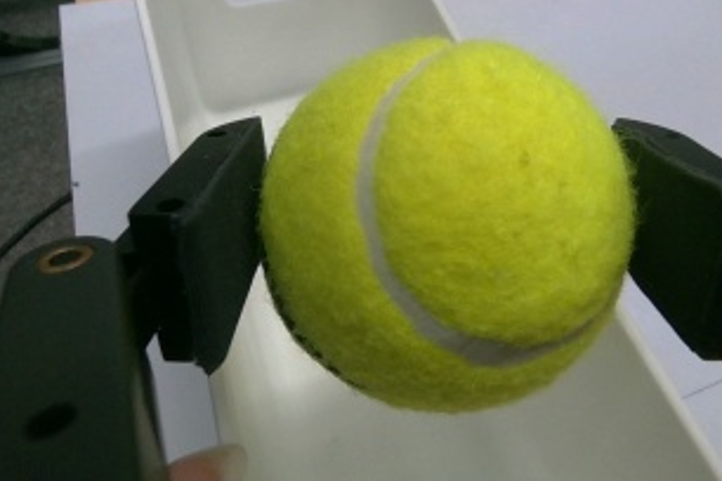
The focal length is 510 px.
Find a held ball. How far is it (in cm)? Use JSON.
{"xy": [447, 225], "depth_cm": 6.0}
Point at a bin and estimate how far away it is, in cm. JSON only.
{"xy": [293, 22], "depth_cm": 24.0}
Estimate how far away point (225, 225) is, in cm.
8.4
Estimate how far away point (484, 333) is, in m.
0.062
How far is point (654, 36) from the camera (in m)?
0.320
